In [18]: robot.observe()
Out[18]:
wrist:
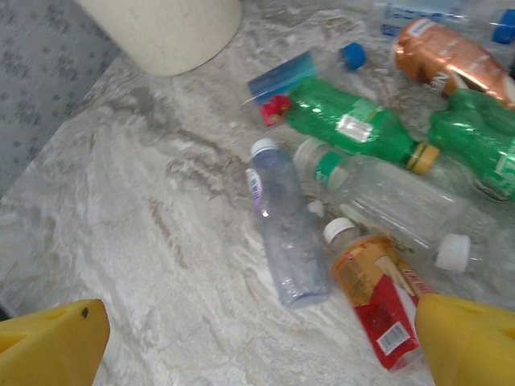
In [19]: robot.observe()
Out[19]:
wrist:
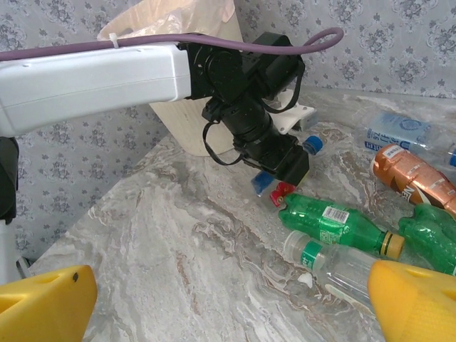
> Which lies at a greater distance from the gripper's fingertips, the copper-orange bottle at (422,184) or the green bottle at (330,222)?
copper-orange bottle
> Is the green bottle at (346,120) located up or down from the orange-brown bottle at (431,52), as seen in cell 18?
down
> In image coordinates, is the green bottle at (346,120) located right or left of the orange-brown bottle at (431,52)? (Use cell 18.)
left
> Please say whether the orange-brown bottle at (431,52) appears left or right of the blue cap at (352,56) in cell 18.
right
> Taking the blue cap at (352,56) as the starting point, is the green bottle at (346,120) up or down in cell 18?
down
